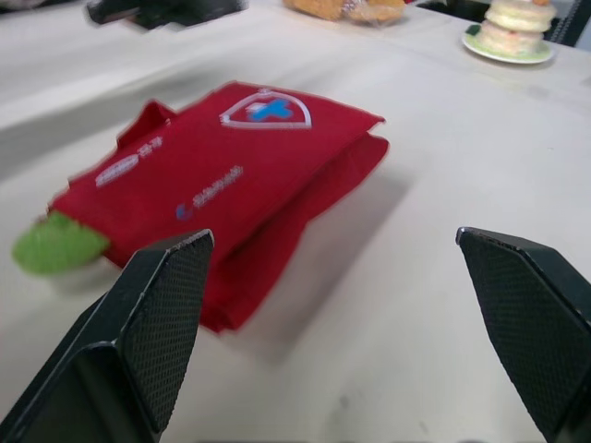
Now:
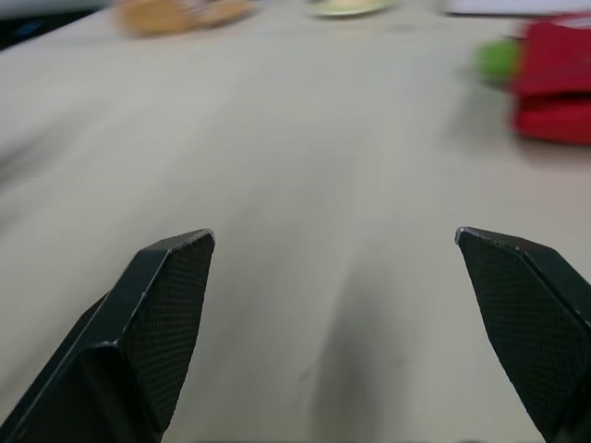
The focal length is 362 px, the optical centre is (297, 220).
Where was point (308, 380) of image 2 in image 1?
[350, 403]
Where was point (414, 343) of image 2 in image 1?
[440, 413]
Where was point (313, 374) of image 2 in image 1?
[355, 400]
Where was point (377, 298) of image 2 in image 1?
[424, 362]
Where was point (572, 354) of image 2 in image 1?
on the gripper
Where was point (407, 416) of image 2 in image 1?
out of view
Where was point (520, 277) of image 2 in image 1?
on the gripper
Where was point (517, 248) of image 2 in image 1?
on the gripper
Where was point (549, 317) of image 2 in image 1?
on the gripper
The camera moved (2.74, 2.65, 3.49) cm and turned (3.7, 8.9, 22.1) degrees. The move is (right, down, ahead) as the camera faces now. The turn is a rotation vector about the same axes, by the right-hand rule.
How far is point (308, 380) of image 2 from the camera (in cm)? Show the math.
In image 1: (350, 403)
Lens distortion: small
Without the rotation = (350, 403) rotated by (-3.7, -8.9, -22.1) degrees = (365, 404)
Disparity in x = 365 - 308 = 57 px
Pixels from centre = 365 - 297 = 68 px
Depth = (focal length * move right - pixels from centre * move ahead) / disparity = (362 * 2.74 - 68 * 3.49) / 57 = (991.88 - 237.32) / 57 = 754.56 / 57 = 13.2 cm
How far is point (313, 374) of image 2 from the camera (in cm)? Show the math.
In image 1: (355, 400)
Lens distortion: small
Without the rotation = (355, 400) rotated by (-3.7, -8.9, -22.1) degrees = (369, 399)
Disparity in x = 369 - 313 = 56 px
Pixels from centre = 369 - 297 = 72 px
Depth = (focal length * move right - pixels from centre * move ahead) / disparity = (362 * 2.74 - 72 * 3.49) / 56 = (991.88 - 251.28) / 56 = 740.6 / 56 = 13.2 cm
